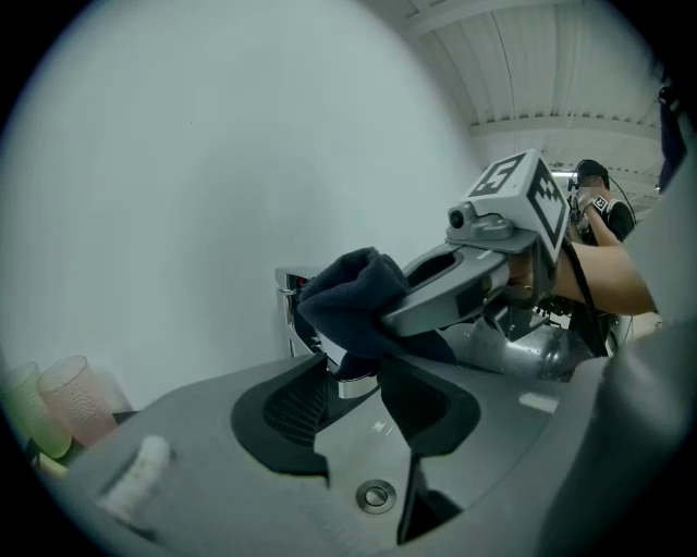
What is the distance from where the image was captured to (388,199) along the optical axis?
394 millimetres

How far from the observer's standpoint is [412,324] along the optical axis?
0.353 ft

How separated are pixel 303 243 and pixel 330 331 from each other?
18.9cm

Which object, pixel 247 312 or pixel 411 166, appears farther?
pixel 411 166

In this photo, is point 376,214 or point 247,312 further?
point 376,214

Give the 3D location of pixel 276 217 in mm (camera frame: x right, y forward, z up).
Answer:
(-109, 220, 87)

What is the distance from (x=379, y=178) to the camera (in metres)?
0.365

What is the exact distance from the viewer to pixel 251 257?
20.3 centimetres

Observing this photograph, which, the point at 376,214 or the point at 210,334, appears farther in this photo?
the point at 376,214

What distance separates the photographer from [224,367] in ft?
0.596

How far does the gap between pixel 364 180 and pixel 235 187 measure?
257 millimetres

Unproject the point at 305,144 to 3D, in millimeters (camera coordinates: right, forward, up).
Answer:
(-78, 232, 227)

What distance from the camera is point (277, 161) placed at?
0.207 meters

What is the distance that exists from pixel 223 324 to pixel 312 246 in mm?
177

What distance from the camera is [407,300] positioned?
113 mm

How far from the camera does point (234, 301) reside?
0.630ft

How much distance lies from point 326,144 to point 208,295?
31.6 cm

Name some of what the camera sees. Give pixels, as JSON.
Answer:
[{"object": "cloth", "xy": [354, 302]}]
